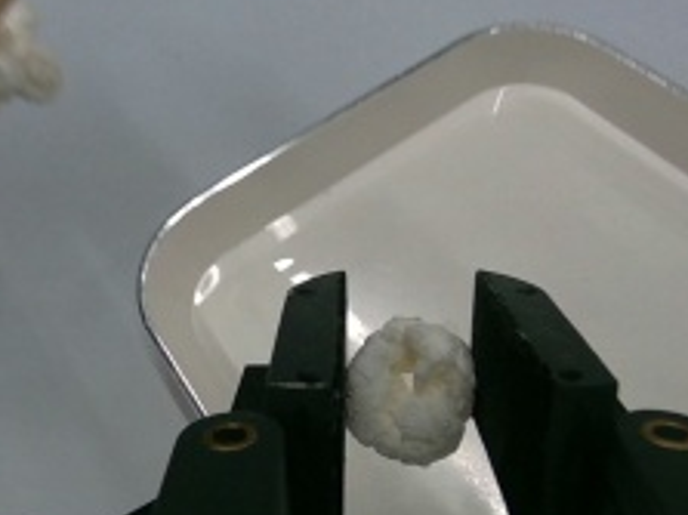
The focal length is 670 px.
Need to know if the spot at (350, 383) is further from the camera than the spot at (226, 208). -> Nope
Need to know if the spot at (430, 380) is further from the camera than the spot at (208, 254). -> Nope
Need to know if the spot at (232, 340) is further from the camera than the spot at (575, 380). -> Yep
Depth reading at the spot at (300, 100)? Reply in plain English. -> 226 mm, roughly.
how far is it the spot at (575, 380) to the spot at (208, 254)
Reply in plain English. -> They're about 129 mm apart.
